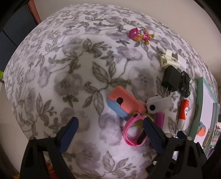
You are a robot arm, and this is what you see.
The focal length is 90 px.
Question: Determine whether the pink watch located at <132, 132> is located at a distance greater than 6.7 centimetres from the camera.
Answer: Yes

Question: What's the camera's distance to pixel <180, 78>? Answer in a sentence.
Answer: Relative to the camera, pixel <180, 78> sits at a depth of 14.9 centimetres.

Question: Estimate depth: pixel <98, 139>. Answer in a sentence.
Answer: The estimated depth of pixel <98, 139> from the camera is 14.4 centimetres.

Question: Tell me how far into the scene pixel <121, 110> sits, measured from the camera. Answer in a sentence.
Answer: The estimated depth of pixel <121, 110> from the camera is 14.0 centimetres.

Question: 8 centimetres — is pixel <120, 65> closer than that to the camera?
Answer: No

